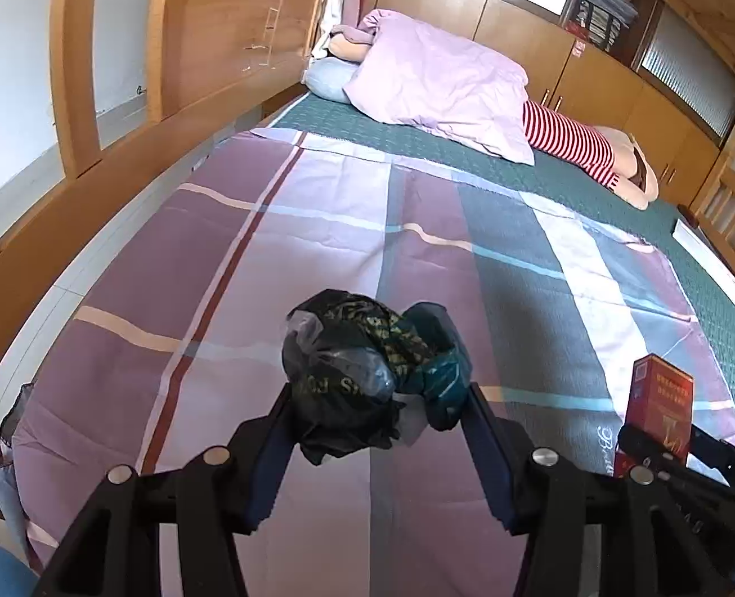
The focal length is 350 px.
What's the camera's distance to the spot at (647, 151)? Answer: 1.099 m
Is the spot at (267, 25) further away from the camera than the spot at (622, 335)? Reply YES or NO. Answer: YES
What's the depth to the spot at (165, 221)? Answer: 0.320 m
